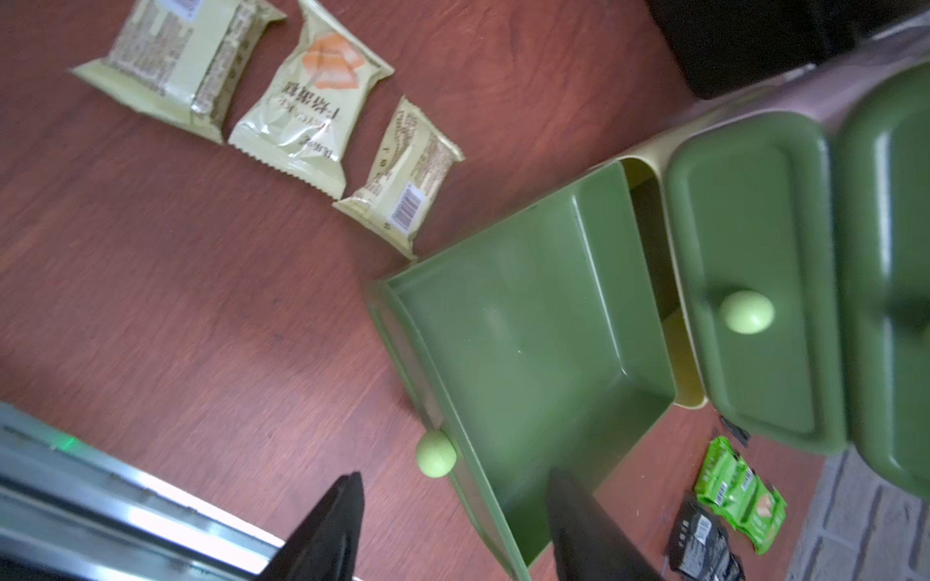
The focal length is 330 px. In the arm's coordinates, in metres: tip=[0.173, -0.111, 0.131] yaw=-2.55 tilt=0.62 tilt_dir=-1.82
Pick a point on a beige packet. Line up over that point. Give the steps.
Beige packet: pixel (418, 154)
Where the gripper would land: (366, 366)
Gap right in the picture ≈ 0.030 m
Gap up in the picture ≈ 0.122 m
Picture right, in the arm's axes = (cos(yaw), sin(yaw)) = (cos(-2.55), sin(-2.55)) = (-0.830, -0.558)
Picture up, in the arm's axes = (-sin(yaw), cos(yaw)) = (0.558, -0.830)
Move = gap right × picture right + gap up × picture up = 0.030 × (-0.830, -0.558) + 0.122 × (0.558, -0.830) = (0.043, -0.118) m
New position = tip + move = (0.173, -0.111) + (0.043, -0.118) = (0.216, -0.229) m
Distance to move = √(0.043² + (-0.118)²) = 0.126 m
Lined up before the move (within 0.02 m)? 0.126 ≥ 0.02, so no
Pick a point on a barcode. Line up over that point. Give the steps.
Barcode: pixel (411, 198)
Where the gripper would land: (366, 366)
Gap right in the picture ≈ 0.026 m
Gap up in the picture ≈ 0.097 m
Picture right, in the arm's axes = (cos(yaw), sin(yaw)) = (cos(-2.55), sin(-2.55)) = (-0.830, -0.558)
Picture up, in the arm's axes = (-sin(yaw), cos(yaw)) = (0.558, -0.830)
Move = gap right × picture right + gap up × picture up = 0.026 × (-0.830, -0.558) + 0.097 × (0.558, -0.830) = (0.033, -0.095) m
New position = tip + move = (0.173, -0.111) + (0.033, -0.095) = (0.206, -0.206) m
Distance to move = √(0.033² + (-0.095)²) = 0.101 m
Lined up before the move (within 0.02 m)? 0.101 ≥ 0.02, so no
